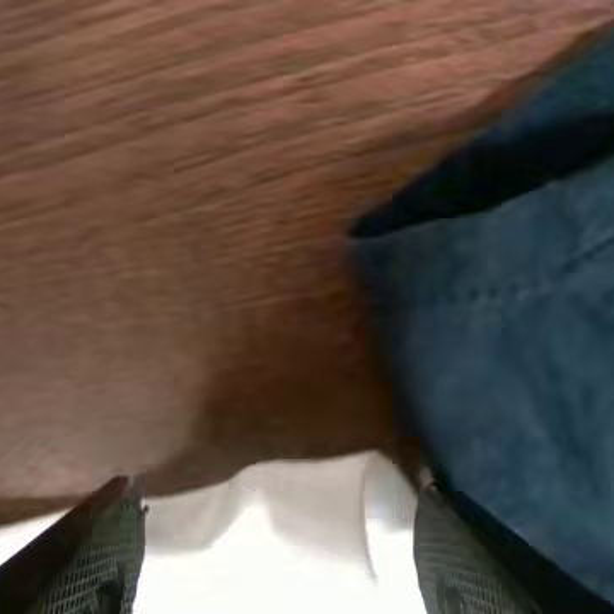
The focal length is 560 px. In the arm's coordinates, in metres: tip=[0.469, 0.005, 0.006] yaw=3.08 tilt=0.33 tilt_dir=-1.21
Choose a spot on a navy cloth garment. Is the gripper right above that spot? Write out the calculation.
Navy cloth garment: pixel (596, 261)
Spot straight below the gripper: (287, 474)
Error right in the picture ≈ 0.052 m
Error up in the picture ≈ 0.042 m
Picture right, in the arm's axes = (cos(yaw), sin(yaw)) = (cos(3.08), sin(3.08)) = (-0.998, 0.062)
Picture up, in the arm's axes = (-sin(yaw), cos(yaw)) = (-0.062, -0.998)
Move = error right * picture right + error up * picture up = 0.052 * (-0.998, 0.062) + 0.042 * (-0.062, -0.998) = (-0.054, -0.039) m
Goal = tip + move = (0.469, 0.005) + (-0.054, -0.039) = (0.415, -0.034) m
Distance to move = sqrt((-0.054)^2 + (-0.039)^2) = 0.067 m
Lined up (within 0.02 m)? 0.067 >= 0.02, so no
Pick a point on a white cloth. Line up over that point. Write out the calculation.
White cloth: pixel (285, 539)
Spot straight below the gripper: (287, 474)
Error right in the picture ≈ 0.000 m
Error up in the picture ≈ -0.013 m
Picture right, in the arm's axes = (cos(yaw), sin(yaw)) = (cos(3.08), sin(3.08)) = (-0.998, 0.062)
Picture up, in the arm's axes = (-sin(yaw), cos(yaw)) = (-0.062, -0.998)
Move = error right * picture right + error up * picture up = 0.000 * (-0.998, 0.062) + (-0.013) * (-0.062, -0.998) = (0.001, 0.013) m
Goal = tip + move = (0.469, 0.005) + (0.001, 0.013) = (0.470, 0.018) m
Distance to move = sqrt(0.001^2 + 0.013^2) = 0.013 m
Lined up before moving (within 0.02 m)? 0.013 < 0.02, so yes
